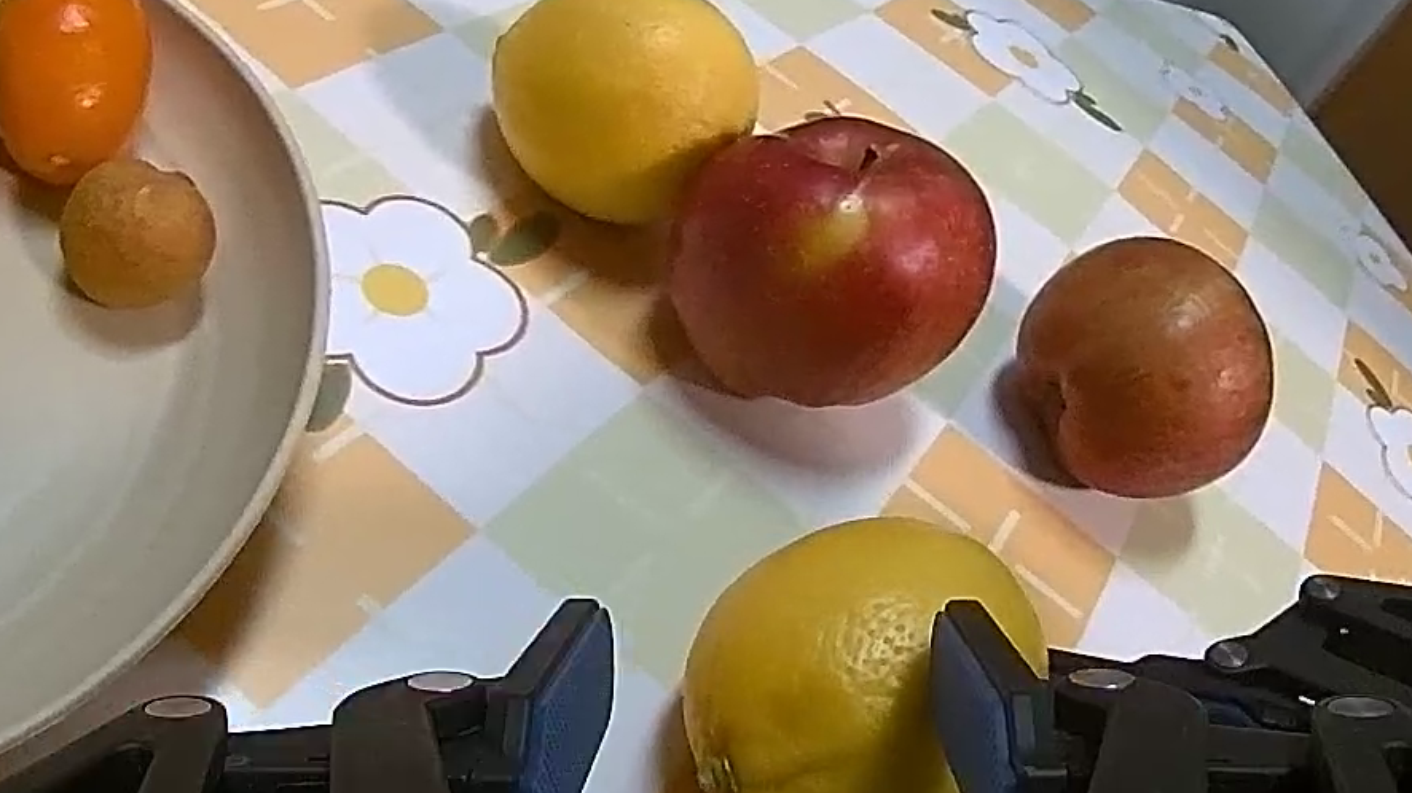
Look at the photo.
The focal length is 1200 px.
As for the red apple @ (829,274) and the small brown fruit @ (137,231), the farther away is the red apple.
The span of the red apple @ (829,274) from edge to edge is 6.6 centimeters.
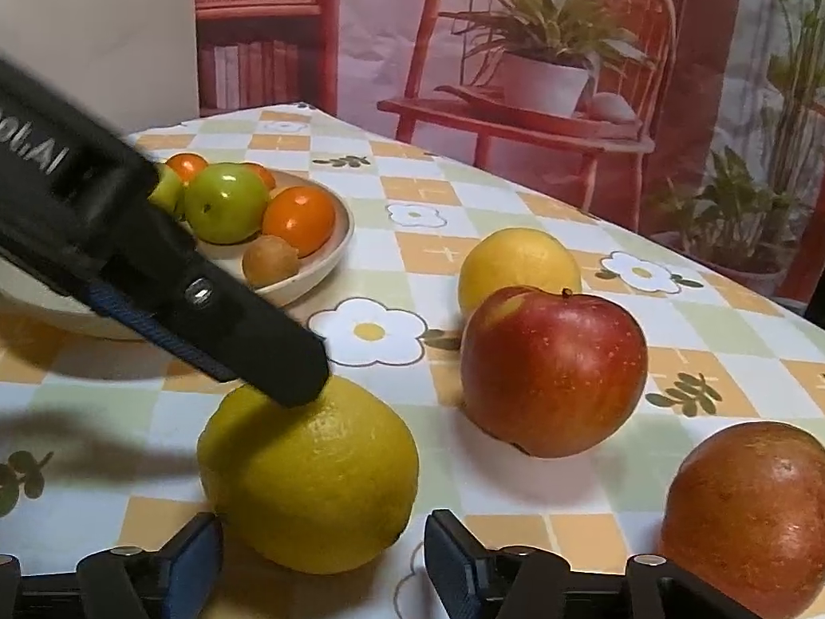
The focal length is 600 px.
As for the yellow citrus fruit @ (317,486) and the plate @ (295,289), the farther away is the plate.
The span of the yellow citrus fruit @ (317,486) from edge to edge is 5.2 centimeters.
